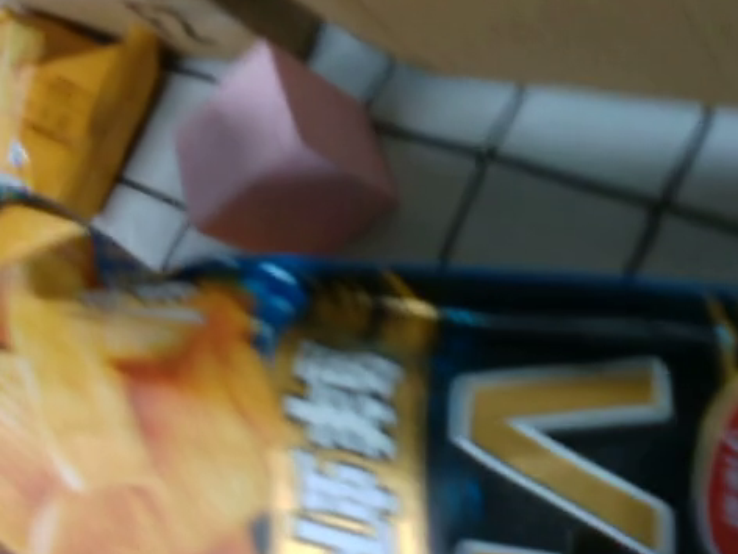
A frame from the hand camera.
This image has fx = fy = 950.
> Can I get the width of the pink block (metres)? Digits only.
0.047
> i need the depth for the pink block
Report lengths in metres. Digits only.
0.210
